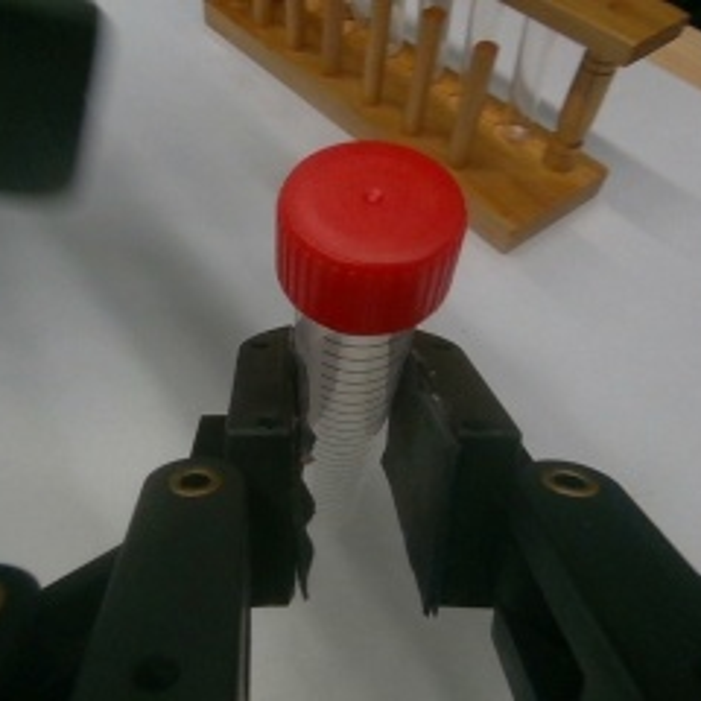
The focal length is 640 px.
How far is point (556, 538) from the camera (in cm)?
6.3
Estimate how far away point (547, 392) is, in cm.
23.8
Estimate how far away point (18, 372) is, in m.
0.24
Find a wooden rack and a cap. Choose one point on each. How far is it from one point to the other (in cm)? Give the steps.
Wooden rack: pixel (462, 115), depth ≈ 26.8 cm
Cap: pixel (372, 197), depth ≈ 6.0 cm
Gap across the image ≈ 11.0 cm
Depth gap = 26.8 - 6.0 = 20.8 cm
Straight-line distance = sqrt(gap across the image^2 + depth gap^2) = sqrt(11.0^2 + 20.8^2) = 23.5 cm
